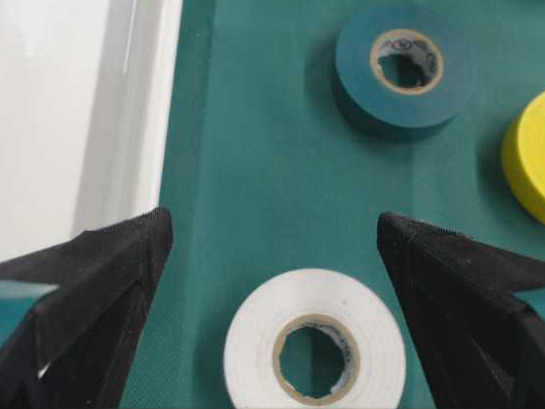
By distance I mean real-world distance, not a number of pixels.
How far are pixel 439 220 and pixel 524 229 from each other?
4.3 centimetres

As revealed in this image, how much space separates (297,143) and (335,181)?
2.6 centimetres

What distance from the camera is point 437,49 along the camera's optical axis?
1.040 feet

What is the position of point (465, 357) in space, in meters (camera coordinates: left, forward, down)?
(-0.039, 0.129, 0.031)

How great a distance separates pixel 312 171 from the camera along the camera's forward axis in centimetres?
30.5

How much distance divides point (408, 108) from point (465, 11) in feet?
0.283

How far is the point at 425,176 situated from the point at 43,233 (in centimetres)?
18.2

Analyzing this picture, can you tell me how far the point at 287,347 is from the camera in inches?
10.90

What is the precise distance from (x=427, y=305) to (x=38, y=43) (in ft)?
0.802

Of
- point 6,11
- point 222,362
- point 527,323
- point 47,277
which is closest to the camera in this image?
point 527,323

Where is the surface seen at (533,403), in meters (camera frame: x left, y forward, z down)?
(-0.036, 0.088, 0.028)

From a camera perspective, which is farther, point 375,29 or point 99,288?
point 375,29

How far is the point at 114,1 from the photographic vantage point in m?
0.318

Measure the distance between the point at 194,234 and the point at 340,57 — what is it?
4.42 inches

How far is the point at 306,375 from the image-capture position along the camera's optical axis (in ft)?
0.898

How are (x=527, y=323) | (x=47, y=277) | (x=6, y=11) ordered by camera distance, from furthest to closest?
1. (x=6, y=11)
2. (x=47, y=277)
3. (x=527, y=323)

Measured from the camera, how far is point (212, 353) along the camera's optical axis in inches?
10.69

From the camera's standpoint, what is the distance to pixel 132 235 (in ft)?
0.453

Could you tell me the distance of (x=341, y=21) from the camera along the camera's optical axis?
1.100 feet

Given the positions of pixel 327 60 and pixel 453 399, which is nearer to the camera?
pixel 453 399

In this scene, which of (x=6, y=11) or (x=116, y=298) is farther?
(x=6, y=11)

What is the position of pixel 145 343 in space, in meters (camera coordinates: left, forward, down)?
(0.054, 0.269, 0.059)

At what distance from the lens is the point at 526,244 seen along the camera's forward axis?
0.308 metres
